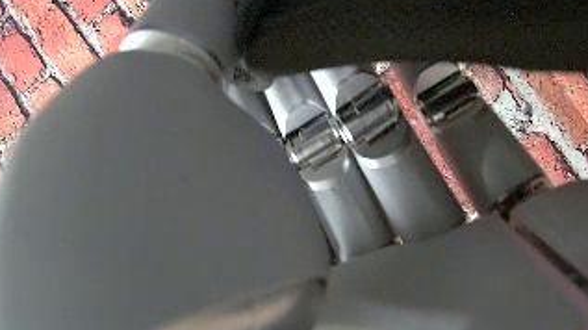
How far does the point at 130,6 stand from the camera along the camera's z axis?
54.9 cm

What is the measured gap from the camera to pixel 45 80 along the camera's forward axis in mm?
593

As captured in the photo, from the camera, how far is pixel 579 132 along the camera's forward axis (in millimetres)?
445

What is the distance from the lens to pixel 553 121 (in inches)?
17.69

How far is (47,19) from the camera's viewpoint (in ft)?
1.89

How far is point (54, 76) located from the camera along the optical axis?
59.0cm

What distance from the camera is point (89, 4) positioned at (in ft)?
1.84

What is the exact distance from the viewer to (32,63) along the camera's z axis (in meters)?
0.59

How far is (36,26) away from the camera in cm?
58.2
